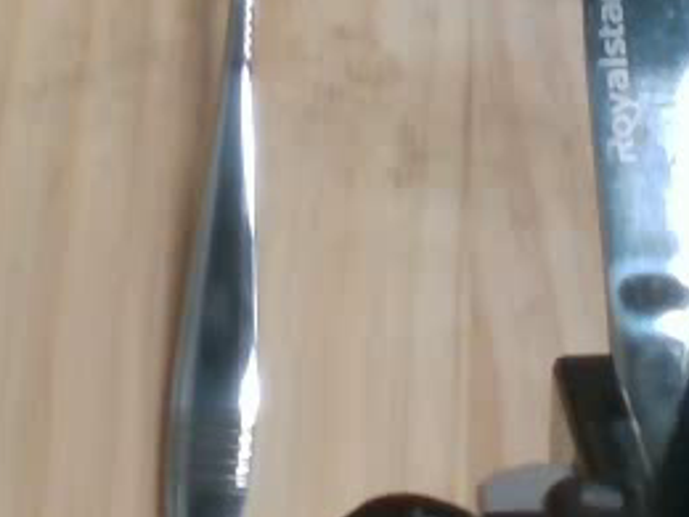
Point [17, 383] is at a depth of 363 mm.
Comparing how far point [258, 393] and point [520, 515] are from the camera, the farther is point [258, 393].
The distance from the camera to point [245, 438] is 360 mm.
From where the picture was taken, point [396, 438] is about 367 mm away.
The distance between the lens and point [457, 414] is 371 mm.
